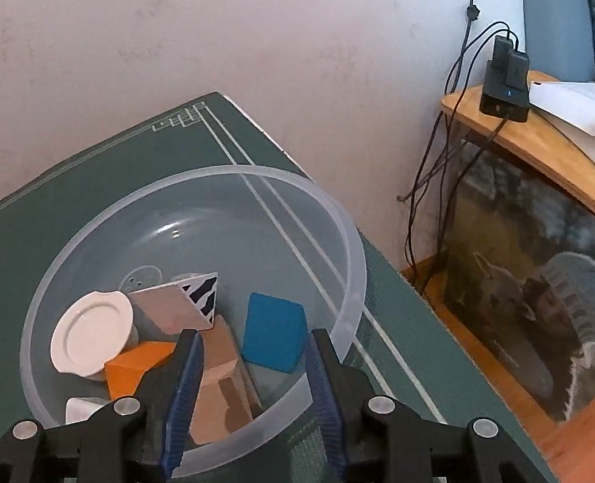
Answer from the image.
which of pixel x=489, y=182 and the small white plate at pixel x=92, y=331 does the camera see from farther away
Answer:
pixel x=489, y=182
In terms of distance from the camera, by what margin does pixel x=258, y=65 exceed pixel x=155, y=155, in cm?
Answer:
about 12.3 centimetres
Compute the depth of the black-and-white striped block at pixel x=205, y=292 in camera coordinates. (Unit: cm)
Answer:
about 17.9 centimetres
the depth at the blue block at pixel x=275, y=331, in cm?
Answer:
about 17.2 centimetres
Tell me which of pixel x=58, y=416 and pixel x=295, y=271 sits nearer to the lens.
Answer:
pixel x=58, y=416
pixel x=484, y=84 further from lens than pixel x=256, y=214
Answer:
yes
What is the Euclidean distance between the blue block at pixel x=275, y=331 and pixel x=489, y=182, in cm?
Answer:
about 59.2 centimetres
